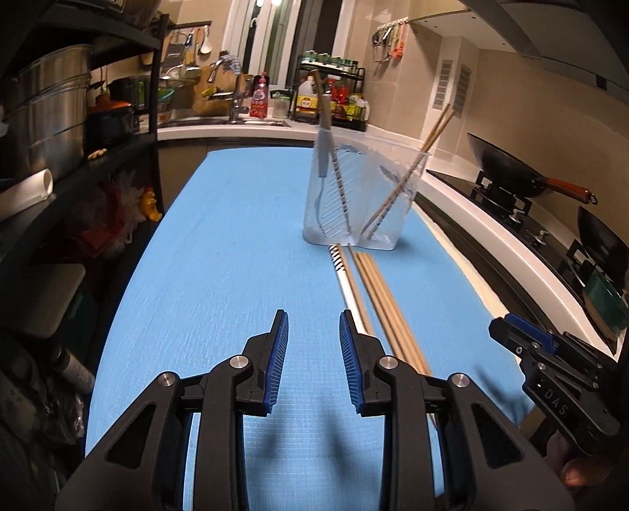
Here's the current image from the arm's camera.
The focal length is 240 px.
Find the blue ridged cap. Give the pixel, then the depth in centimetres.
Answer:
blue ridged cap not visible
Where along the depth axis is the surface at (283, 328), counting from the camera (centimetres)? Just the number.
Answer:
10.9
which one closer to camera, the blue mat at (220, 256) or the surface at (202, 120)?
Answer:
blue mat at (220, 256)
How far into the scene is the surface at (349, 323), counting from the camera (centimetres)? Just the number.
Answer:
10.1
